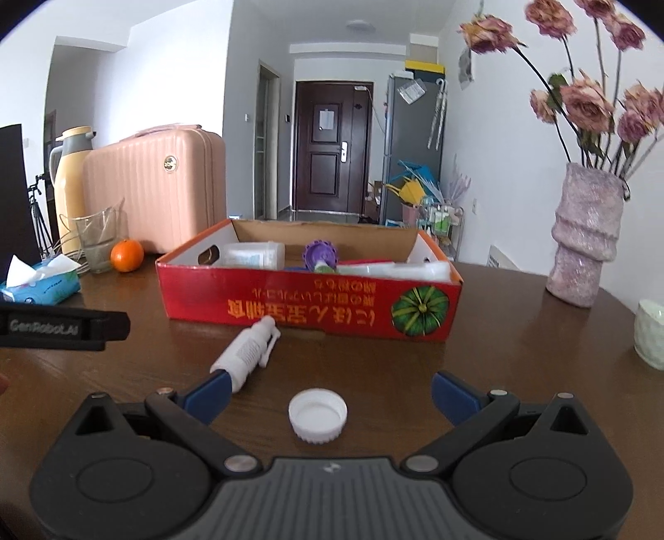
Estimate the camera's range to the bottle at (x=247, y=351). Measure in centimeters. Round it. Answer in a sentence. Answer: Measured from the camera, the bottle at (x=247, y=351) is 25 centimeters away.
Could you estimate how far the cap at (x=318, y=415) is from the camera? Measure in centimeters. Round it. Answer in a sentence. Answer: The cap at (x=318, y=415) appears at a camera distance of 20 centimeters.
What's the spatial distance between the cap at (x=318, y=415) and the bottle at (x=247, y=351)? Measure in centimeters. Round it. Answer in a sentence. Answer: The segment joining the cap at (x=318, y=415) and the bottle at (x=247, y=351) has a length of 8 centimeters.
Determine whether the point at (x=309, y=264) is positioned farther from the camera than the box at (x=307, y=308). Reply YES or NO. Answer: YES
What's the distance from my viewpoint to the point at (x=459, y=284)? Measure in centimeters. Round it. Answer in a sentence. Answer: The depth of the point at (x=459, y=284) is 28 centimeters.
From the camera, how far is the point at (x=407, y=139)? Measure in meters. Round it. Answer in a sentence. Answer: From where the picture was taken, the point at (x=407, y=139) is about 2.58 meters away.
